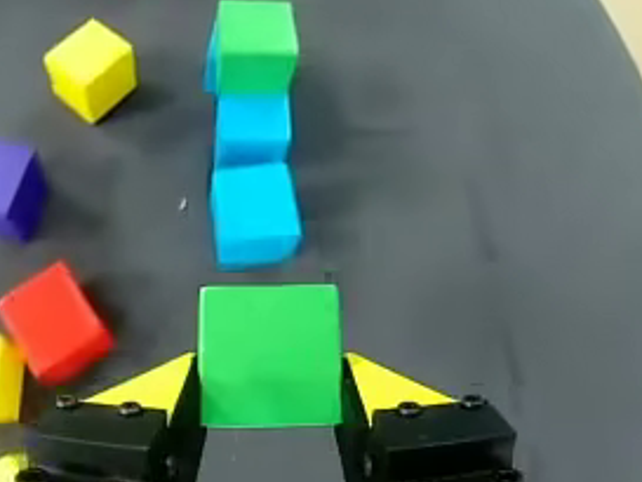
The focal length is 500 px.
Is the breadth of the green cube at <269, 339> smaller than 4 cm? Answer yes or no. Yes
